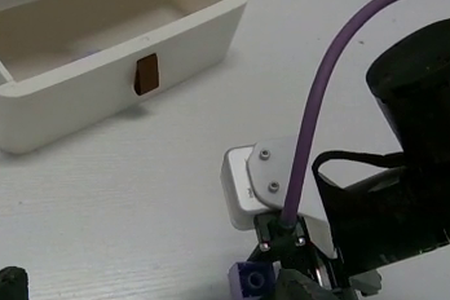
Is the gripper more to the left than the drawer seen at (135, 48) is? Write 1 for yes and 0 for no. -> 0
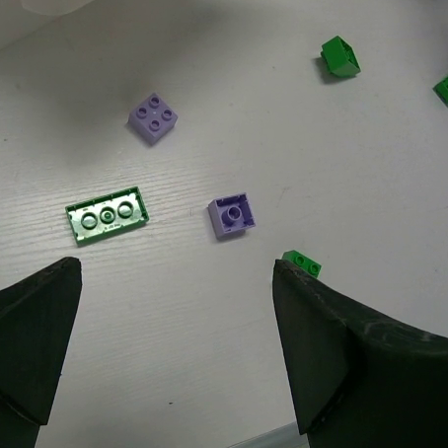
Is the gripper more to the left than the small green brick seen at (337, 52) is? Write 1 for yes and 0 for no. -> 1
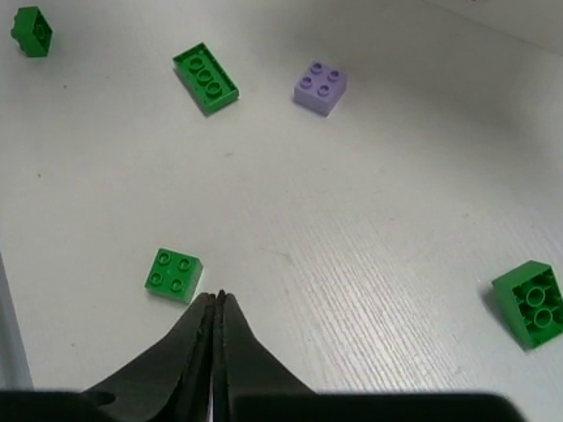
Is the gripper more to the left than the light purple brick seen at (320, 86) is? Write 1 for yes and 0 for no. -> 1
